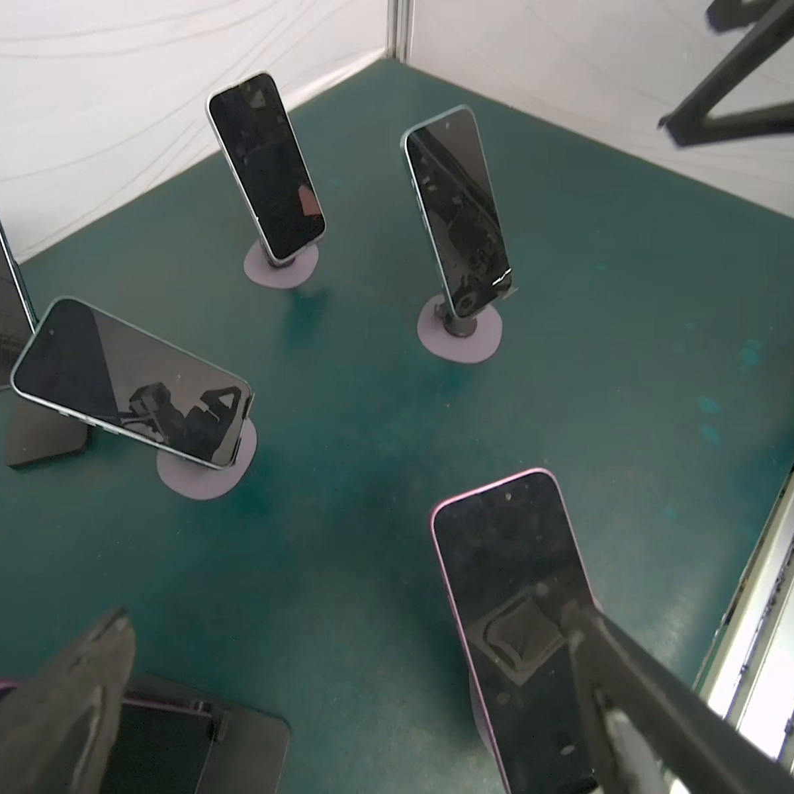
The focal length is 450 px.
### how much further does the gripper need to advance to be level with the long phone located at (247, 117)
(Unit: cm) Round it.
About 39 cm, forward only.

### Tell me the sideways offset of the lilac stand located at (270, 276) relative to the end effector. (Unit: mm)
That's 81 mm to the left.

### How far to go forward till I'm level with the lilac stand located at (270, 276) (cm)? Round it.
Approximately 43 cm.

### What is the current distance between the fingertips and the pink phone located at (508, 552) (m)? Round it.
It measures 0.15 m.

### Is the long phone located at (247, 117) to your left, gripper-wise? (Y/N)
Y.

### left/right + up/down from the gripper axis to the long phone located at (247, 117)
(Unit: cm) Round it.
Go 8 cm to the left and 11 cm up.

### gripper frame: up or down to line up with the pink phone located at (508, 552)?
To aim directly at the pink phone located at (508, 552), the end effector must shift, in its own frame, down.

